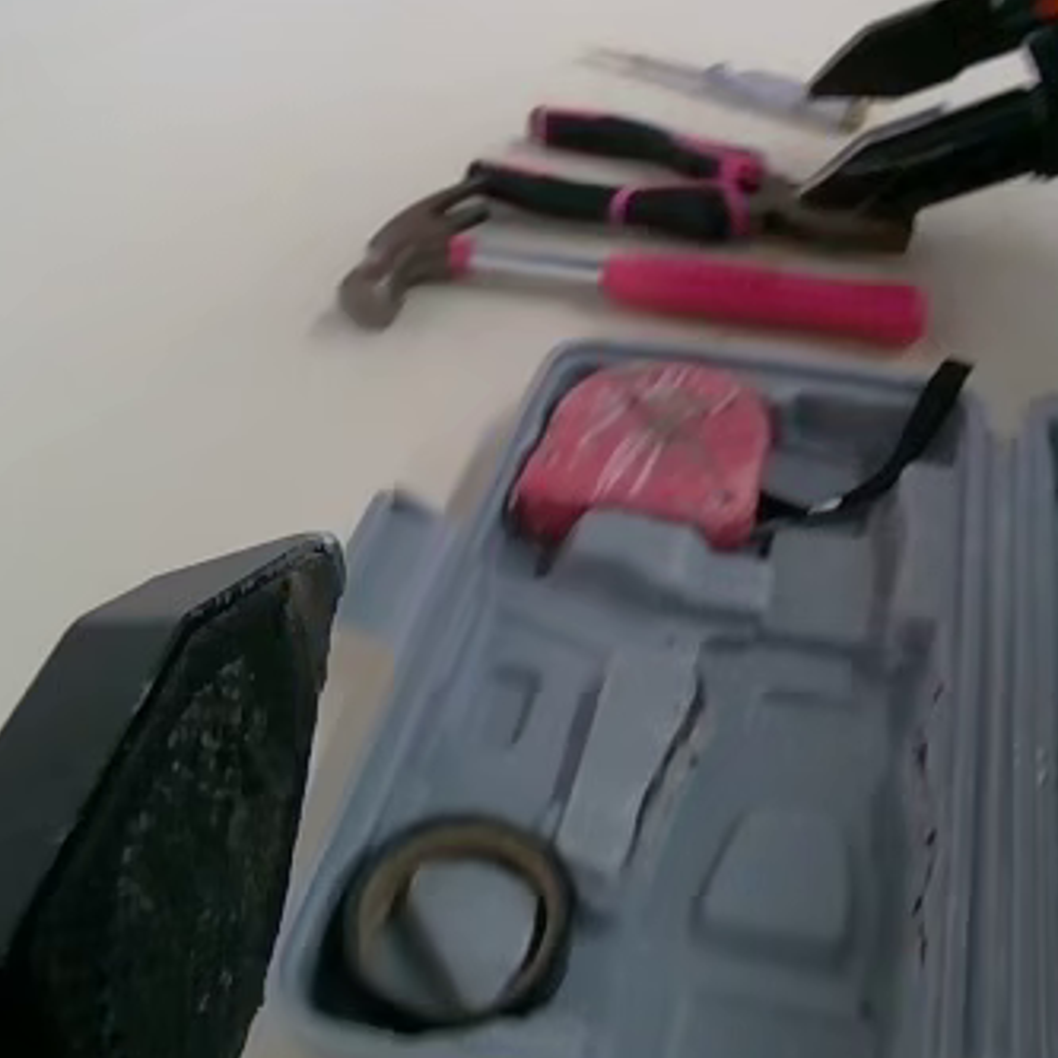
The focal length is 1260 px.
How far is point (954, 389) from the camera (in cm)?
31.9
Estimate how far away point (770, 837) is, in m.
0.234
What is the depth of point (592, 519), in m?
0.293
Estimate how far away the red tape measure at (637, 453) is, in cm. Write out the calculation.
True size ≈ 5.9 cm
Endpoints: (530, 449), (768, 458)
Size in the image = √((768 - 530)² + (458 - 449)²) = 238 px
Distance = focal length · true size / size in the image = 1260 · 5.9 / 238 = 31.2 cm
